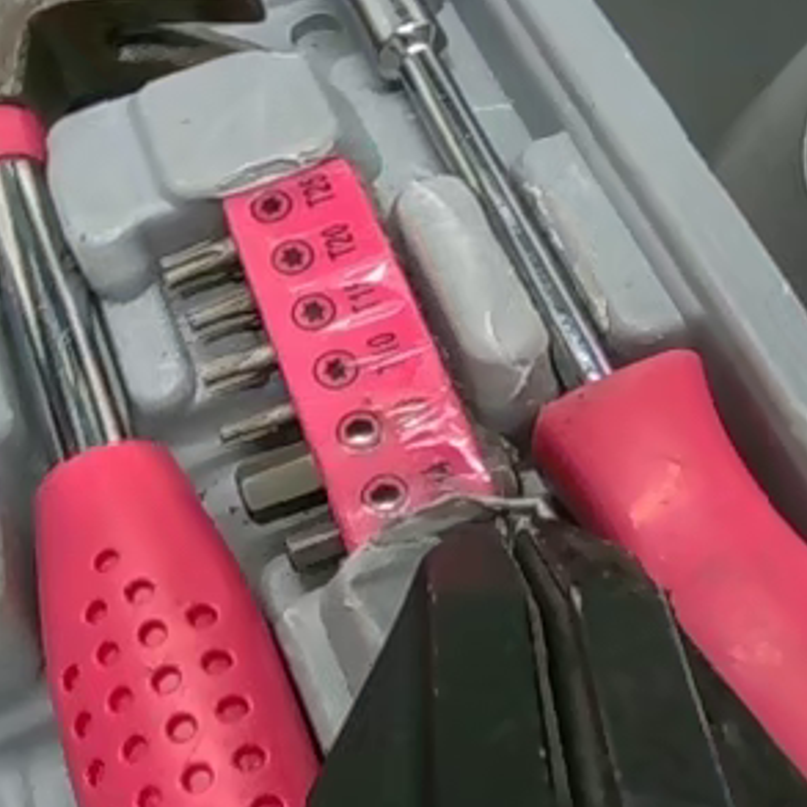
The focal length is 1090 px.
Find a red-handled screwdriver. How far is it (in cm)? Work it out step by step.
Pixel: (191, 764)
Edge pixels: (41, 627), (242, 577)
Size in the image = sqrt((242 - 41)^2 + (627 - 577)^2) = 207 px
Physical size: about 1.9 cm
Depth = focal length * physical size / size in the image = 1090 * 1.9 / 207 = 10.0 cm
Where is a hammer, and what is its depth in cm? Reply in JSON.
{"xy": [161, 659], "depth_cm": 9.6}
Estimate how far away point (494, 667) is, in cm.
7.2
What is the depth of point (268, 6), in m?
0.14
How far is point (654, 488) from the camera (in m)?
0.10
